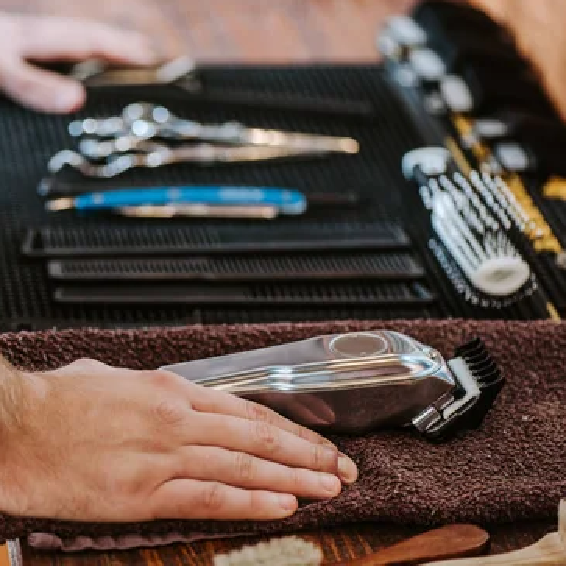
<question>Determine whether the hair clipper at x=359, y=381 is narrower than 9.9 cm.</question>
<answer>yes</answer>
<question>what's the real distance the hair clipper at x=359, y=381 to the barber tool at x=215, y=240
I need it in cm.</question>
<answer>15.8</answer>
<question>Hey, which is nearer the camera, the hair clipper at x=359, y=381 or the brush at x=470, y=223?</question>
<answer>hair clipper</answer>
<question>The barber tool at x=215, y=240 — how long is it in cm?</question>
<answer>18.6</answer>
